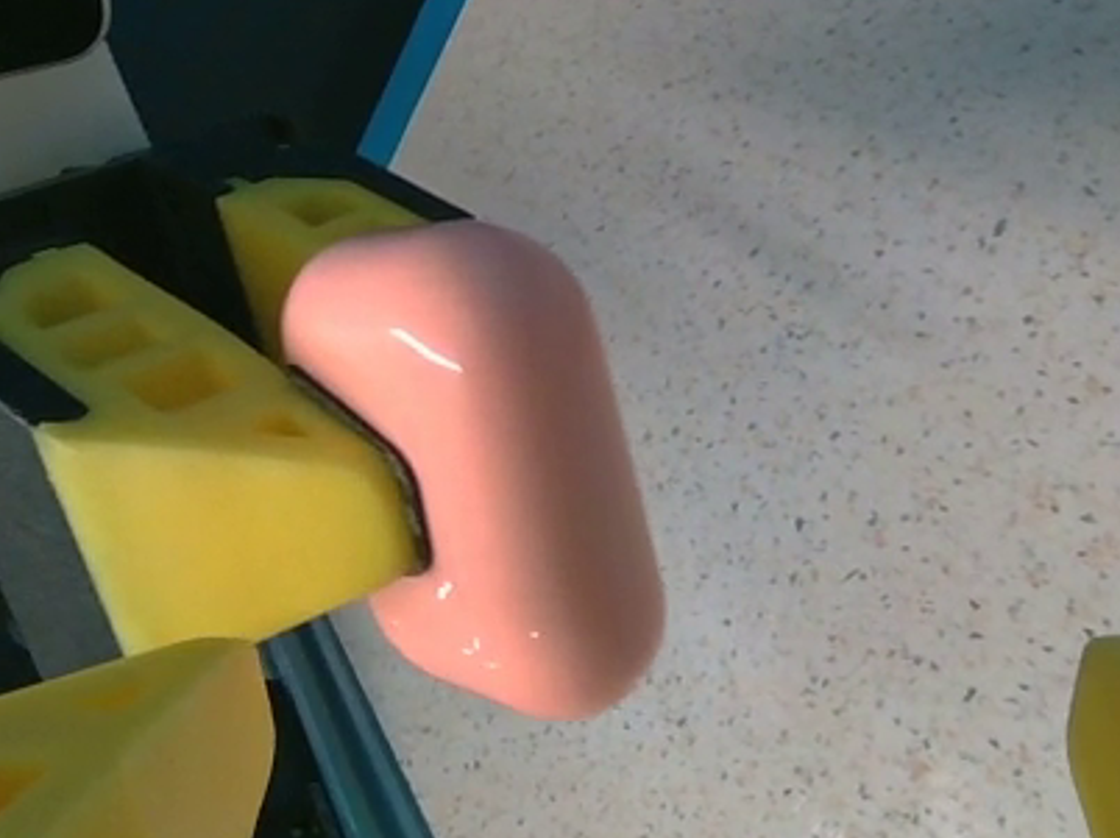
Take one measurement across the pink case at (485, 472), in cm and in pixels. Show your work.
Physical size ≈ 5.6 cm
Edge pixels: (405, 233), (568, 716)
Size in the image = √((568 - 405)² + (716 - 233)²) = 510 px
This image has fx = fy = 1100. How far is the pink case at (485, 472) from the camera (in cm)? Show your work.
Distance = focal length × physical size / size in the image = 1100 × 5.6 / 510 = 12.1 cm
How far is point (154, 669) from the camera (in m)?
0.083
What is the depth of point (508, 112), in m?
0.536
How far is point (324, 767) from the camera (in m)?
0.458
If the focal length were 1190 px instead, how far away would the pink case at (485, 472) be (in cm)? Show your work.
Distance = focal length × physical size / size in the image = 1190 × 5.6 / 510 = 13.1 cm
